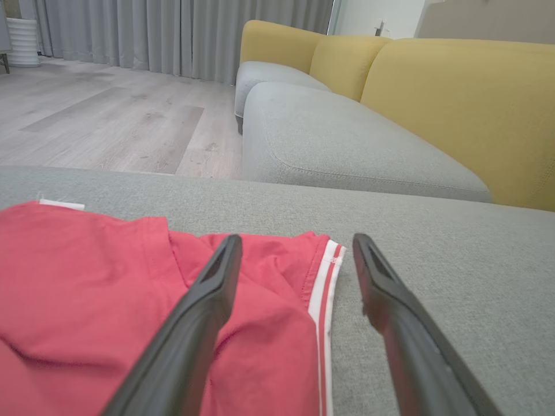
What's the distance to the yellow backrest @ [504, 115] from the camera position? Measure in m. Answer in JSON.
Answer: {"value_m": 0.671}
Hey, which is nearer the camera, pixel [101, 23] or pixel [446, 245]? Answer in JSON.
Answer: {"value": "pixel [446, 245]"}
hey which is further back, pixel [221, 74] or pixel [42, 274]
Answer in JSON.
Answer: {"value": "pixel [221, 74]"}
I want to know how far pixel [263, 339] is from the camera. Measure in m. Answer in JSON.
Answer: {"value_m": 0.120}
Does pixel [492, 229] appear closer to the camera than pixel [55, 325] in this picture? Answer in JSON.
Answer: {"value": false}
